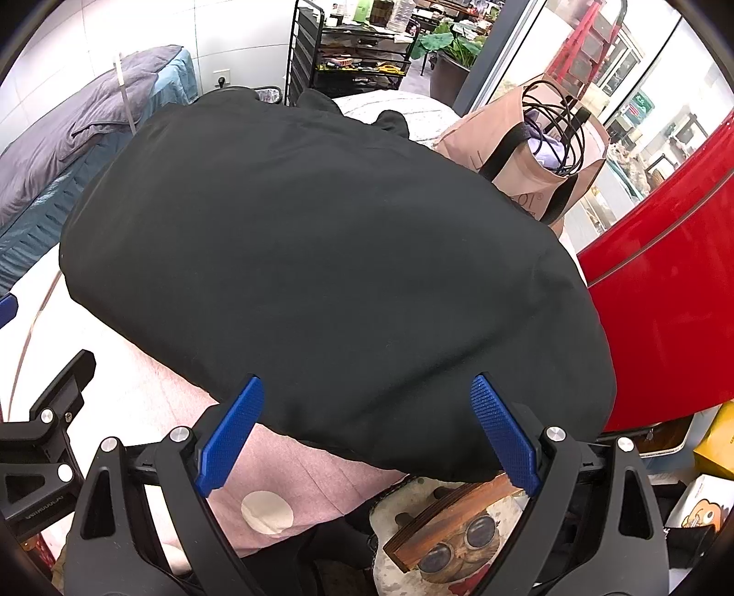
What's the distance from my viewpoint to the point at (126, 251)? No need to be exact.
17 cm
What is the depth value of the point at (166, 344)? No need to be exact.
17 cm
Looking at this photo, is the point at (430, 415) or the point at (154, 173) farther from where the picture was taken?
the point at (154, 173)
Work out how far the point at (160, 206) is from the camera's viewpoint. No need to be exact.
18 cm
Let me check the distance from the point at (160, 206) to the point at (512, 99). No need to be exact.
45 cm
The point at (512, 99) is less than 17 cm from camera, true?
no
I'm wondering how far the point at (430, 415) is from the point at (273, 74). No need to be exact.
175 cm
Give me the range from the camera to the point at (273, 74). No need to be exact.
115 cm
